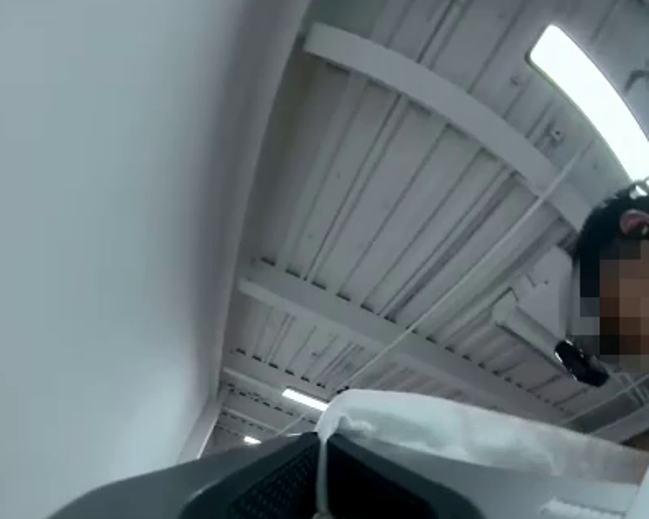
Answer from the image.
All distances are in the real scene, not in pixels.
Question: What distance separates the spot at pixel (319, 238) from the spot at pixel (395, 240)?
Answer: 0.6 metres

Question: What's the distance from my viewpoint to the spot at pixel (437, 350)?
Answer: 2.3 metres

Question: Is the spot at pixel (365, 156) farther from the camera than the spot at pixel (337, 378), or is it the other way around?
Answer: the spot at pixel (337, 378)

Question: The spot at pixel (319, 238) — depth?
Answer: 2.0 metres

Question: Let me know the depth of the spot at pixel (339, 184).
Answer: 1.8 metres

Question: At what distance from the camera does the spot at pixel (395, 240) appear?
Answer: 1.9 metres

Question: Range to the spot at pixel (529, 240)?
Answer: 1.6 metres

